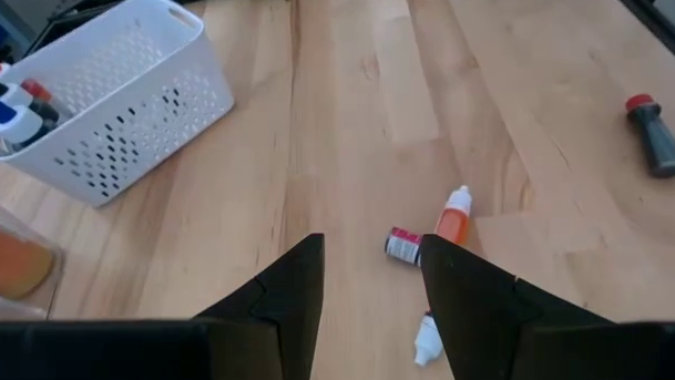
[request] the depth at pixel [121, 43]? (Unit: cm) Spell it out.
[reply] thirty-eight centimetres
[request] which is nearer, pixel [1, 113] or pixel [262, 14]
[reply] pixel [1, 113]
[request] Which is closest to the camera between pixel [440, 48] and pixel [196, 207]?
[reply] pixel [196, 207]
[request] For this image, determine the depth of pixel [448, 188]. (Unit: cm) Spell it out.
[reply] twenty-seven centimetres
